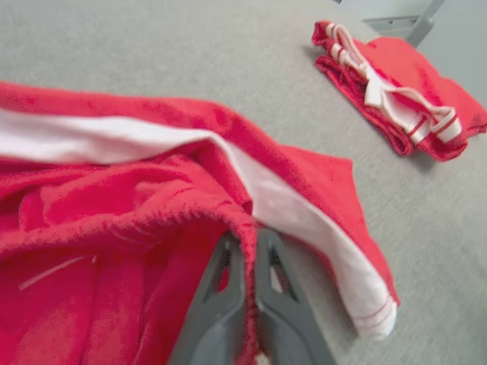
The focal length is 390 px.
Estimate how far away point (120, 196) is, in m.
0.16
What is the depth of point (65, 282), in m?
0.15
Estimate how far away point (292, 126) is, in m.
0.31
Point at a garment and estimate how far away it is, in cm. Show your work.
Location: (415, 105)
Opposite edges: (332, 22), (462, 152)
Span in pixels = sqrt((462 - 332)^2 + (152 - 22)^2) = 184 px
Physical span ≈ 17.2 cm
Distance from the camera = focal length * physical span / span in pixels = 390 * 17.2 / 184 = 36.5 cm
